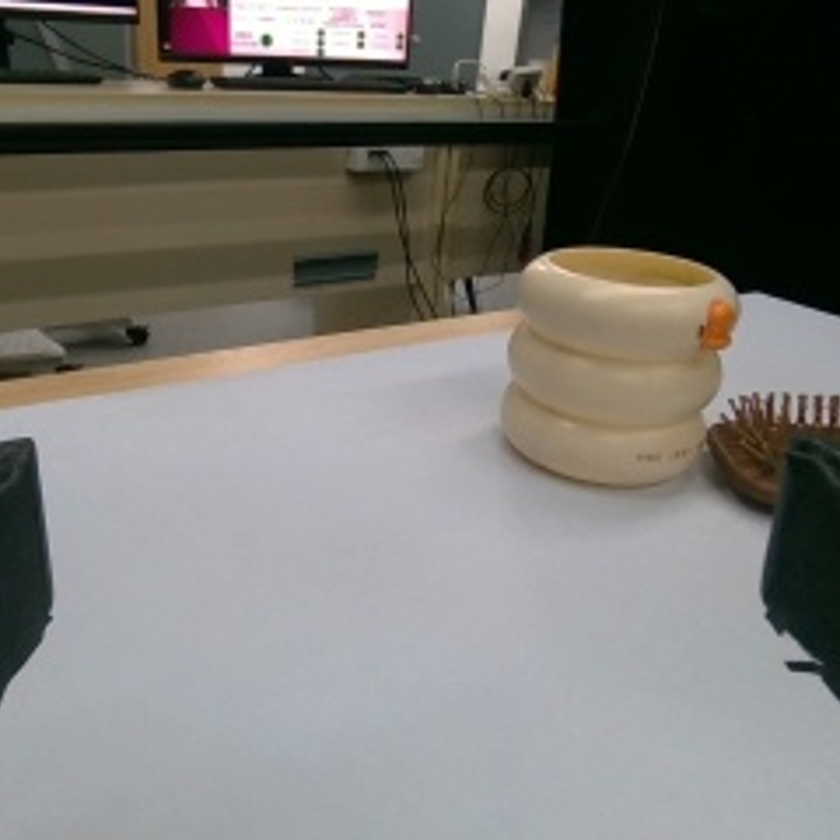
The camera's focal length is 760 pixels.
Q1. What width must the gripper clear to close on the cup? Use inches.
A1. 3.9 inches.

